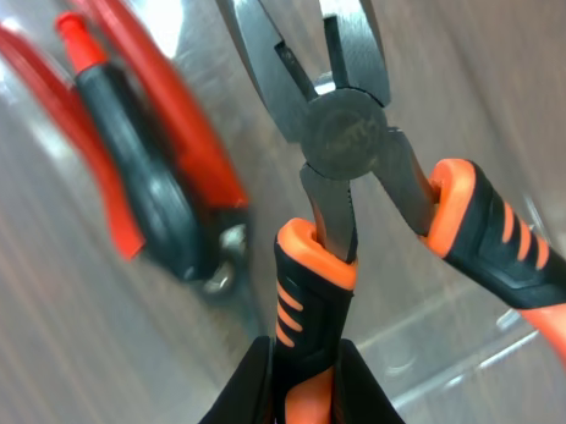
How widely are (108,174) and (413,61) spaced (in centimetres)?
12.3

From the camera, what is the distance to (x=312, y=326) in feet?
0.232

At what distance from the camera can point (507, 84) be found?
15.8 cm

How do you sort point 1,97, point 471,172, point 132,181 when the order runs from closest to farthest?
point 471,172 → point 132,181 → point 1,97

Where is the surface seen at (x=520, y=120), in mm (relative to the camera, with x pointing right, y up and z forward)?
(99, 38, 160)

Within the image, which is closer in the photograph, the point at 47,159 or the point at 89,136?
the point at 89,136

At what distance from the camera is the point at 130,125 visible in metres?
0.128

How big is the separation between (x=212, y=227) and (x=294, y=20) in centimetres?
8.7

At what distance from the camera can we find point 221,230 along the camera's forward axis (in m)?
0.142

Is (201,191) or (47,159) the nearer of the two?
(201,191)

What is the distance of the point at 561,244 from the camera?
0.167m

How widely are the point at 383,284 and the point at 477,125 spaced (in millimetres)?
77

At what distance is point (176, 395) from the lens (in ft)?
0.572

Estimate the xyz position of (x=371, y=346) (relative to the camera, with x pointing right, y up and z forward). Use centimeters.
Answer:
(3.9, -5.9, 17.2)

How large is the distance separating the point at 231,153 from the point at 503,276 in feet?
0.383

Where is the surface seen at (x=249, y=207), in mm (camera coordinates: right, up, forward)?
(-13, 2, 163)

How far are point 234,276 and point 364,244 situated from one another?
0.184 feet

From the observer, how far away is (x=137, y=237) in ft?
0.456

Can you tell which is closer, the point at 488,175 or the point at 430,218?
the point at 430,218

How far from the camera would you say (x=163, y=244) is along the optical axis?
0.418 ft

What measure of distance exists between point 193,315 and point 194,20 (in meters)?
0.119

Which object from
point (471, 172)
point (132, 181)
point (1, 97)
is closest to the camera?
point (471, 172)

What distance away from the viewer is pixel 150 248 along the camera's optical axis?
13.1 cm
